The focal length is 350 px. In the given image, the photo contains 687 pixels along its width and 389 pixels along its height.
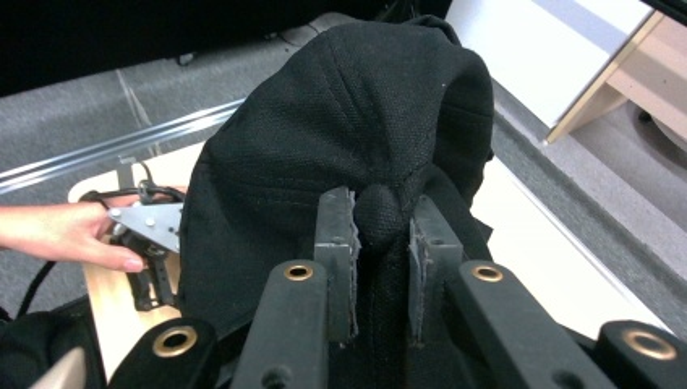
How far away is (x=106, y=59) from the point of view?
130.7cm

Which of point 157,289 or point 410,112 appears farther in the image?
point 157,289

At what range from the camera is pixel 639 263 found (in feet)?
3.98

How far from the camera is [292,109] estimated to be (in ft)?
0.41

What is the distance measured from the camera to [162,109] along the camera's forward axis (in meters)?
1.38

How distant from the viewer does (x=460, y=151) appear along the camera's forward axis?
0.18m

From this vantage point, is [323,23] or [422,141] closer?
[422,141]

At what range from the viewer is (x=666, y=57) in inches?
42.00

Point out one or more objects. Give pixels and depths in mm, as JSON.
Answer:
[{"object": "cap", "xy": [357, 122], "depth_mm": 107}]

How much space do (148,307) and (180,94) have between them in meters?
1.28

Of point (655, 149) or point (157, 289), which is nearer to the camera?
point (157, 289)

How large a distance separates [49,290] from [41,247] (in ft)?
3.00

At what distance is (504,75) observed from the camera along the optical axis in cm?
152.2

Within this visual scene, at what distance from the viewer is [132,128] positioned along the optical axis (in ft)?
4.30

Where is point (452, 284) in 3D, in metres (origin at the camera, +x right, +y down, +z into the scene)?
(0.022, 0.018, 0.072)

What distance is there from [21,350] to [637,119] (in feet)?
7.20

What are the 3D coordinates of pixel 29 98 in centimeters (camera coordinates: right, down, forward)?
(-119.3, -36.7, 133.4)

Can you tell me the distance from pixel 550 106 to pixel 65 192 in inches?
70.61
